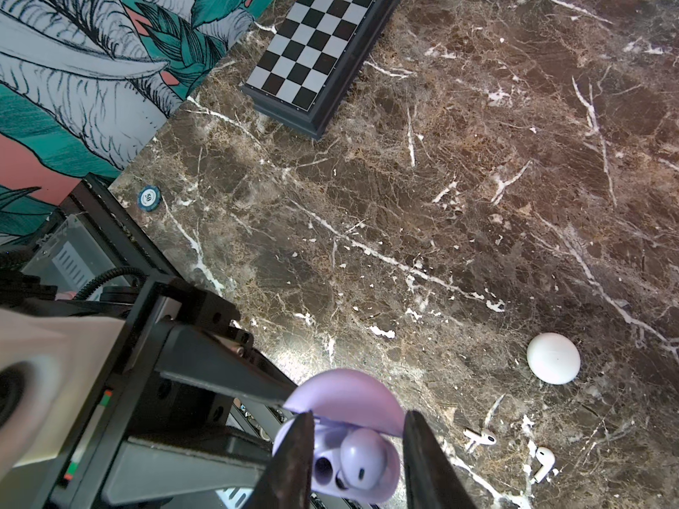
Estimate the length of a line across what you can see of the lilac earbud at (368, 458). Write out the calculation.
True size: about 1.6 cm
Opposite edges: (340, 458), (386, 458)
Size in the image = 386 - 340 = 46 px
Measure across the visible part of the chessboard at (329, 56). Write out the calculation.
True size: about 13.2 cm
Opposite edges: (279, 27), (357, 72)
Size in the image = sqrt((357 - 279)^2 + (72 - 27)^2) = 90 px
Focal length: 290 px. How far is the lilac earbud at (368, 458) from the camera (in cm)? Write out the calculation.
Distance = focal length * true size / size in the image = 290 * 1.6 / 46 = 10.1 cm
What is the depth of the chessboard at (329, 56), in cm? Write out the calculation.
Distance = focal length * true size / size in the image = 290 * 13.2 / 90 = 42.5 cm
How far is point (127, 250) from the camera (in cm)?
43.5
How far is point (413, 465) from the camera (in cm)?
7.6
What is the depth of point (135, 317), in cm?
13.2
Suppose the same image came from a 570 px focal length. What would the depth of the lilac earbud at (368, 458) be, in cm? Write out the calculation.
Distance = focal length * true size / size in the image = 570 * 1.6 / 46 = 19.8 cm
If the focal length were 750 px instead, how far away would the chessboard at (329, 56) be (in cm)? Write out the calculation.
Distance = focal length * true size / size in the image = 750 * 13.2 / 90 = 110.0 cm
